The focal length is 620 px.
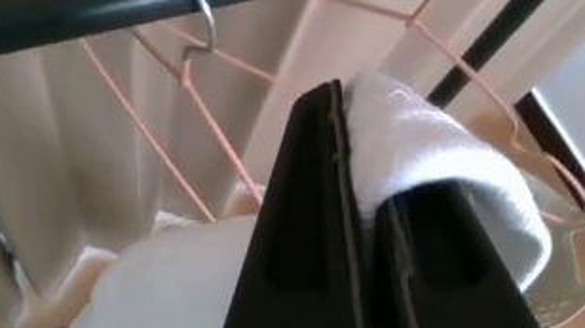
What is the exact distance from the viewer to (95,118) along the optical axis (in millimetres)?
750

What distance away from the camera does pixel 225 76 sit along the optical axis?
0.835 metres

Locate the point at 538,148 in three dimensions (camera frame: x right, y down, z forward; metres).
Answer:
(0.697, -0.045, 1.757)

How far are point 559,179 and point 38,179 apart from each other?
4.548ft

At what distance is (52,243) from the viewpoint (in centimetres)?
104.6

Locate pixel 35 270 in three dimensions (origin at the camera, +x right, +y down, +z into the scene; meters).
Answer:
(-0.431, 0.177, 1.057)

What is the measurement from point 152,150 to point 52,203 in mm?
169

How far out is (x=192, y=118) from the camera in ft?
3.088

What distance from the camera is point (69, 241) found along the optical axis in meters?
1.141

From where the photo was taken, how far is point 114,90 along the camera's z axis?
26.99 inches

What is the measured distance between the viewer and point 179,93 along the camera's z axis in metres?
0.870

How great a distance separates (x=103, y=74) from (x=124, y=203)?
1.216 feet

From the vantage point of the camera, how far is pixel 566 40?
1.462 m

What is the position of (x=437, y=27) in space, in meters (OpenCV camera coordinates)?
(0.239, -0.227, 1.017)

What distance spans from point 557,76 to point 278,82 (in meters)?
1.033

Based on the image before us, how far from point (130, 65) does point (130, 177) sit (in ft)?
0.919

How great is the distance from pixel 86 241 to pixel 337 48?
633 millimetres

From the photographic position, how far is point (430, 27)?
3.328ft
